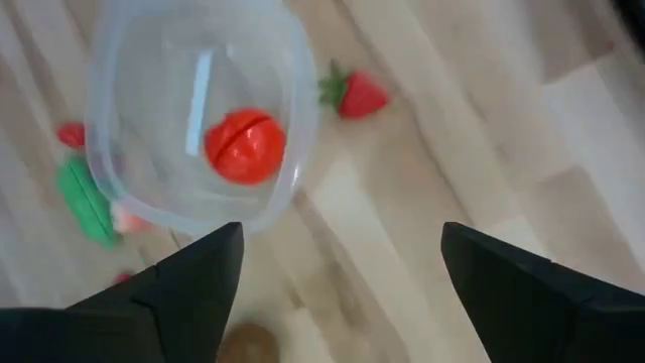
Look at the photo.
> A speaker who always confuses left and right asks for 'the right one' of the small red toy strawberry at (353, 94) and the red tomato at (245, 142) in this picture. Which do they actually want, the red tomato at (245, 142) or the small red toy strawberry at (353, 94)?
the red tomato
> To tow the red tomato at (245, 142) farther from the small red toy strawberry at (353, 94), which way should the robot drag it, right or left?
left
